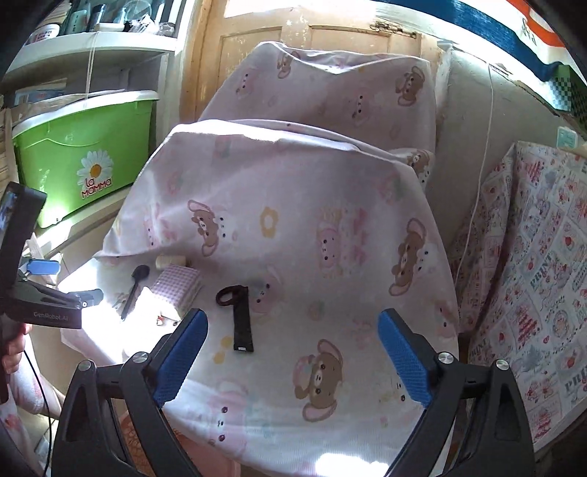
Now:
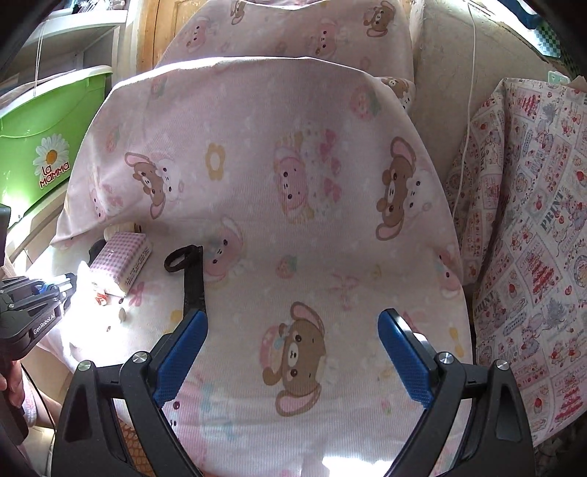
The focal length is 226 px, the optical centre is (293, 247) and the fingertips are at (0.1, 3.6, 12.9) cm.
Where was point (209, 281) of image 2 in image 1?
[254, 316]
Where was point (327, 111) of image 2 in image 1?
[362, 195]
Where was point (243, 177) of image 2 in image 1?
[291, 239]
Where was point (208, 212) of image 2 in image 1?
[256, 260]
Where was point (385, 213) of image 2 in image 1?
[398, 276]
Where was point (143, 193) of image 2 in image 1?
[196, 233]
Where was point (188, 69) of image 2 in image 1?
[252, 139]
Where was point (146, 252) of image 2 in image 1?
[198, 286]
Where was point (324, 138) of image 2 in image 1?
[357, 216]
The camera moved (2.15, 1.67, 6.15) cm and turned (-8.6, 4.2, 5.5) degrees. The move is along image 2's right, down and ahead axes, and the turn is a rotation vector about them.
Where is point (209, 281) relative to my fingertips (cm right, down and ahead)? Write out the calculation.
Match in image 1: (254, 316)
Lens distortion: too large to triangulate
Depth by eye ≈ 21.0 cm
Right of the camera ≈ -8.2 cm
Down from the camera ≈ 3.3 cm
From the fingertips = (right, down, depth) − fingertips = (-8.2, 3.3, 21.0) − (0.1, 3.6, 12.9) = (-8.3, -0.3, 8.1) cm
Would the fingertips close on that exact spot? no
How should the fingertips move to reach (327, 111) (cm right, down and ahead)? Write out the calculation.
Match in image 1: (362, 195)
Lens distortion: too large to triangulate
Depth by eye ≈ 15.9 cm
Right of the camera ≈ 2.8 cm
Down from the camera ≈ -11.1 cm
From the fingertips = (right, down, depth) − fingertips = (2.8, -11.1, 15.9) − (0.1, 3.6, 12.9) = (2.7, -14.7, 3.0) cm
Would the fingertips close on that exact spot? no
